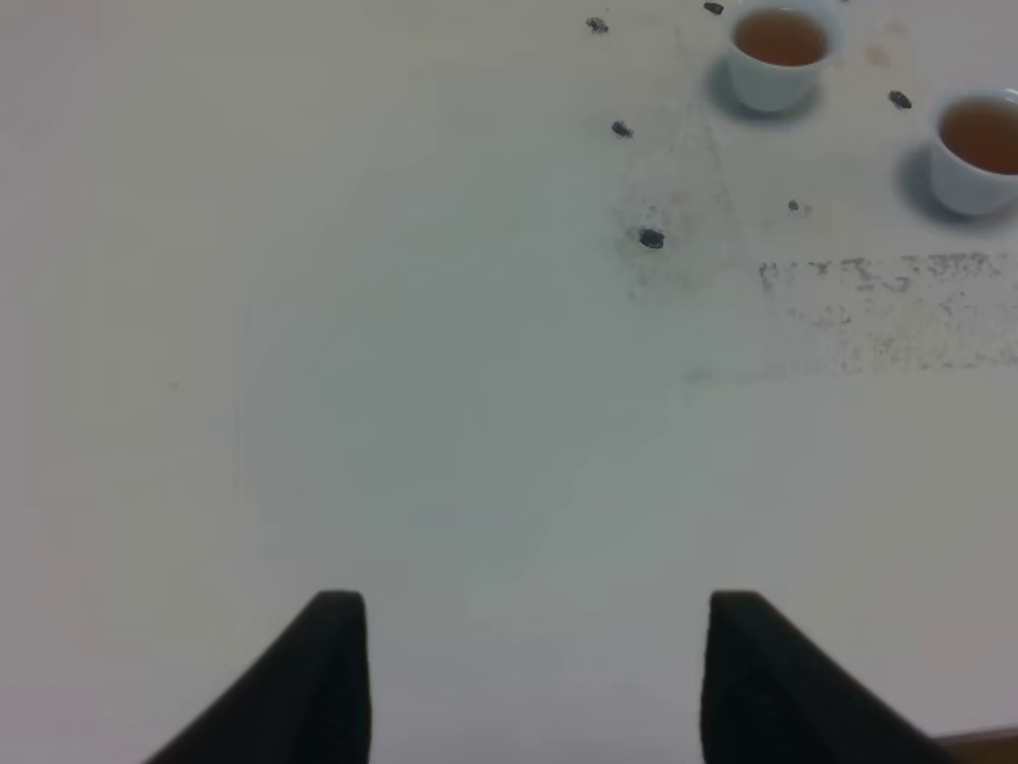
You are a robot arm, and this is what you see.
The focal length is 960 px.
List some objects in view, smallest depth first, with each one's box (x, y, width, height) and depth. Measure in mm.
white cup: [931, 89, 87, 126]; 430 mm
small black tea leaf: [638, 228, 27, 22]; 432 mm
white cup: [727, 0, 118, 113]; 462 mm

